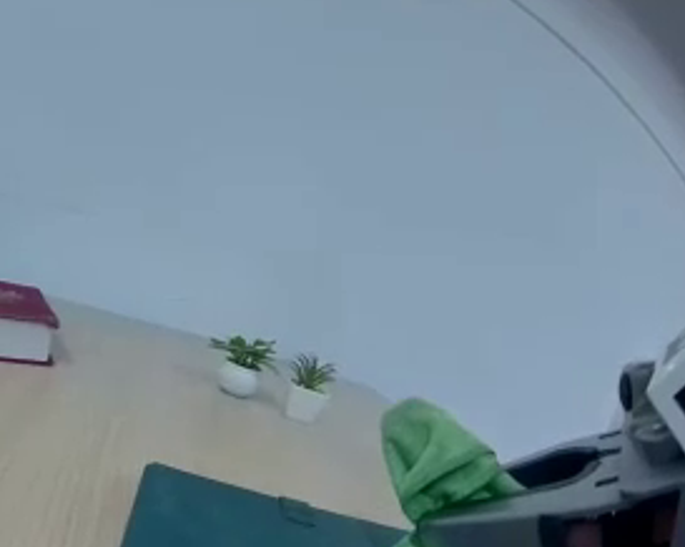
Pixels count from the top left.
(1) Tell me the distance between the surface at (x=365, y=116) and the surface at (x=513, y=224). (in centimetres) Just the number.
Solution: 54
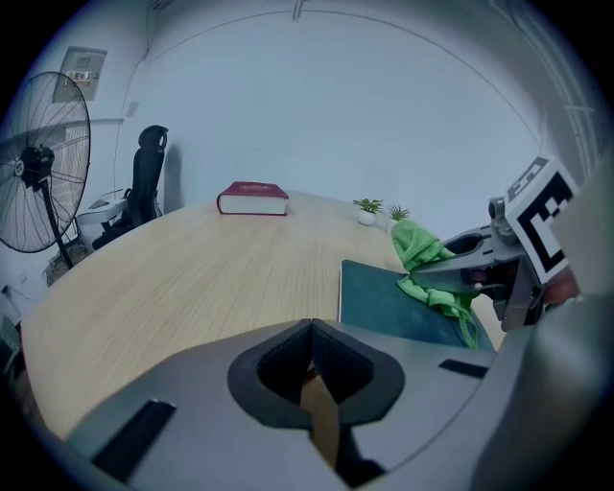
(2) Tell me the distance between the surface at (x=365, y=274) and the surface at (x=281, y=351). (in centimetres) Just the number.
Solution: 13
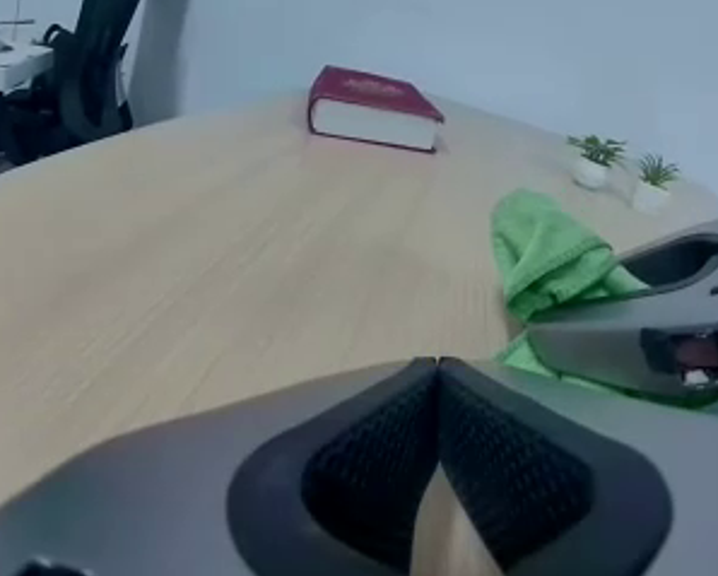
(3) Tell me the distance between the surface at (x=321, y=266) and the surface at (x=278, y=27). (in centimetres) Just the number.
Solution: 109
